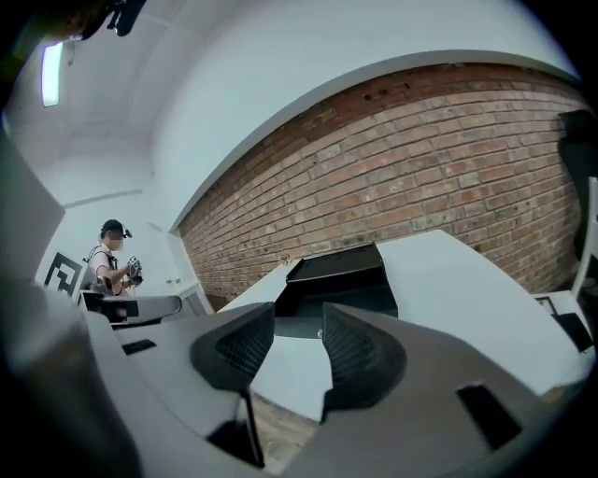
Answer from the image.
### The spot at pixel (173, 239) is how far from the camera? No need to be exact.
58 in

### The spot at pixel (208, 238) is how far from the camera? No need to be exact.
46 in

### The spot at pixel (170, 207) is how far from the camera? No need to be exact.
47 in

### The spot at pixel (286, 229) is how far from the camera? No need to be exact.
30 in

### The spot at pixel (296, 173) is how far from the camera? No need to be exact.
26 in

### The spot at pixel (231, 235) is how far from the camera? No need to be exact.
39 in

